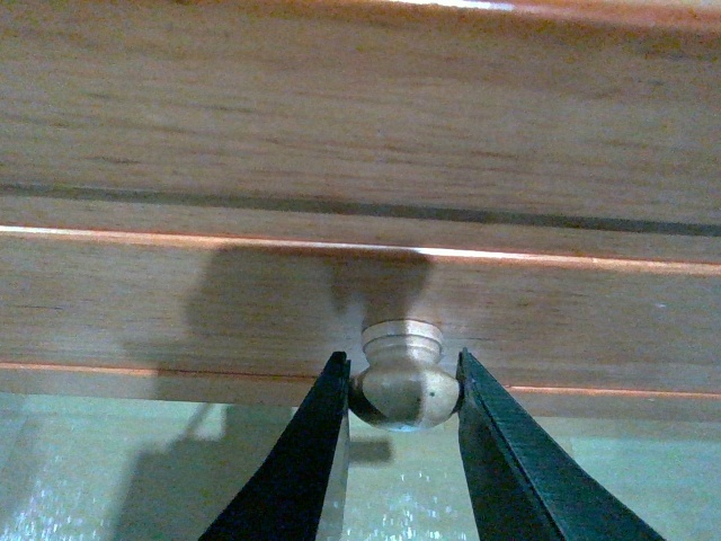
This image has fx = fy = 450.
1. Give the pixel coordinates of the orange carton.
I don't see an orange carton.
